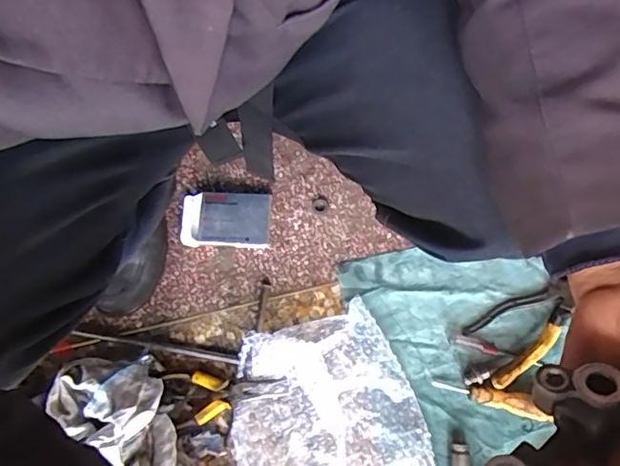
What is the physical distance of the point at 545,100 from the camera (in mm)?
257

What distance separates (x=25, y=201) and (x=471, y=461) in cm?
52.2

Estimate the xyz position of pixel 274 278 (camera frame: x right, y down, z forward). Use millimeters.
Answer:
(-45, 56, 672)

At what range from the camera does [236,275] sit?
676 millimetres

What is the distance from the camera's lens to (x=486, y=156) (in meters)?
0.297

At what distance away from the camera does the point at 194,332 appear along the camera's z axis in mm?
653

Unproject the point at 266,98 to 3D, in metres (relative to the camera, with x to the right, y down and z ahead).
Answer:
(-0.035, -0.109, 0.440)

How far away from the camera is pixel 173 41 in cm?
25.1

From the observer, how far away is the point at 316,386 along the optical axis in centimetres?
61.4

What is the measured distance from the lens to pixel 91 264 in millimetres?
356

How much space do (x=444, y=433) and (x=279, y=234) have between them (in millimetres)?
305

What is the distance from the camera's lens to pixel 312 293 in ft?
2.184

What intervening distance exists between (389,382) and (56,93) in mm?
488

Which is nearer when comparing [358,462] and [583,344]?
[583,344]

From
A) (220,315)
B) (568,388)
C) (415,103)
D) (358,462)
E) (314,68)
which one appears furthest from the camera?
(220,315)

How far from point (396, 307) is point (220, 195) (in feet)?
0.857

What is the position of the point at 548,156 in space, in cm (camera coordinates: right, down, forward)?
(11.1, -3.6, 25.1)

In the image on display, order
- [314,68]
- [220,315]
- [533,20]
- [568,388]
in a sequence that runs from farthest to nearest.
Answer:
[220,315]
[314,68]
[533,20]
[568,388]

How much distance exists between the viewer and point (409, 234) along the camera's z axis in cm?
38.6

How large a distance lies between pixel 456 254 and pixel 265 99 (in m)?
0.200

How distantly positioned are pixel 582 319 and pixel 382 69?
0.661ft

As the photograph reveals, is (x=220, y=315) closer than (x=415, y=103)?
No

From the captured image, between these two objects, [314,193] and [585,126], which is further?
[314,193]
